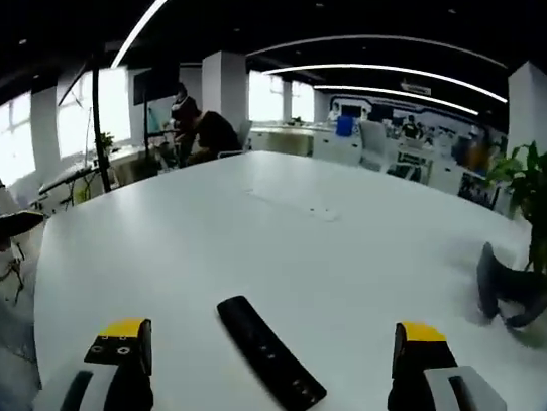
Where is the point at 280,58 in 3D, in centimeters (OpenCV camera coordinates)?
(15.5, -331.2, 392.2)

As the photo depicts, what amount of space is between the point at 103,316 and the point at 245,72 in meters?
4.380

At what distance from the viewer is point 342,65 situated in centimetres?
388.5

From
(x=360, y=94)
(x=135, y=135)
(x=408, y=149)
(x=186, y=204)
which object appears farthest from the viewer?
(x=360, y=94)

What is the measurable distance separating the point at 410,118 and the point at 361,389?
5.562 metres

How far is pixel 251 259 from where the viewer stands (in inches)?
12.35

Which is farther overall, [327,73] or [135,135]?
[327,73]

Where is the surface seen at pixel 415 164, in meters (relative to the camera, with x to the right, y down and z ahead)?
(1.755, -0.546, 2.183)

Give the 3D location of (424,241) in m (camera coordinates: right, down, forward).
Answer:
(0.309, 0.068, 0.351)

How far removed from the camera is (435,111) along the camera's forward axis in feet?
12.823

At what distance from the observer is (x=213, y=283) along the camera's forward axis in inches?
10.27

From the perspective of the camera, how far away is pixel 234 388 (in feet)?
0.434

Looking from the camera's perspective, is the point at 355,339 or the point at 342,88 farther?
the point at 342,88

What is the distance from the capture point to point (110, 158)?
5.574 ft

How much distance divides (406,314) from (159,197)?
63.2 centimetres

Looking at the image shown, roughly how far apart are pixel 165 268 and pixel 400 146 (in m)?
2.883

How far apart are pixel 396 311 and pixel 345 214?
0.277 metres

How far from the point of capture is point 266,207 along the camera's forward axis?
0.489 meters

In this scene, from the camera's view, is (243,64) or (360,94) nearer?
(243,64)

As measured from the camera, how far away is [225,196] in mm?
556

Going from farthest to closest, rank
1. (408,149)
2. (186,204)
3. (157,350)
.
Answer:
(408,149), (186,204), (157,350)

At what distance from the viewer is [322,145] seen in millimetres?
2617

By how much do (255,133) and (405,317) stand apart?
3156mm
